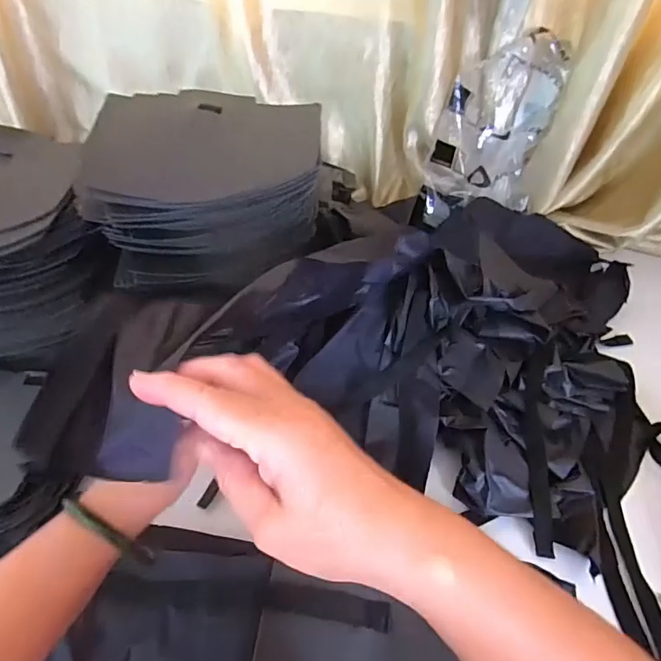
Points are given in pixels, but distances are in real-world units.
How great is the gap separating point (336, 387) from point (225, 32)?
64.2cm

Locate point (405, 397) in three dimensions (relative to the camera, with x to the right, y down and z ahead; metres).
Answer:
(0.095, 0.085, 0.581)

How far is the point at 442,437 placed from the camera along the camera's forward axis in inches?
23.24

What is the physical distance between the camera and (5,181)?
1.871 ft

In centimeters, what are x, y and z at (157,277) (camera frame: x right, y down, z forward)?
(-19.8, -6.1, 52.8)

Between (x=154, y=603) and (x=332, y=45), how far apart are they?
0.846 metres

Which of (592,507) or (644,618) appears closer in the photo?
(644,618)

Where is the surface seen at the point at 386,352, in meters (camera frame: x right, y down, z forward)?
(0.073, 0.029, 0.599)

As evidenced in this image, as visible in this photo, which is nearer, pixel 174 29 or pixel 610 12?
pixel 610 12

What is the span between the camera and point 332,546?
19.8cm

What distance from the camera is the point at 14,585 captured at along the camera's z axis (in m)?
0.264

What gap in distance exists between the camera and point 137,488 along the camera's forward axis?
0.994ft

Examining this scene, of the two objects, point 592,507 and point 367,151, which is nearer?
point 592,507

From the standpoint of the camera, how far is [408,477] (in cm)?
55.0

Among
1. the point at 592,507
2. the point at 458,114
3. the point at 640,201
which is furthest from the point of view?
the point at 640,201

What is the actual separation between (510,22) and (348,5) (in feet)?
0.843

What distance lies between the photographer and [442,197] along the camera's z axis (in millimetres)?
873

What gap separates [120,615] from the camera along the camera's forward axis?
42.2 cm

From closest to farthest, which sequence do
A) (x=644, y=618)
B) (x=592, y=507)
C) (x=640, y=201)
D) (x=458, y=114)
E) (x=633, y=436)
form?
(x=644, y=618)
(x=592, y=507)
(x=633, y=436)
(x=458, y=114)
(x=640, y=201)

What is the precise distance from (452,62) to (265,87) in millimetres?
331

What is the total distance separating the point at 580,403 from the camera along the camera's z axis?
1.948 feet

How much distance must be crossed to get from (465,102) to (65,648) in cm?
88.6

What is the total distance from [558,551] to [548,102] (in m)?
0.715
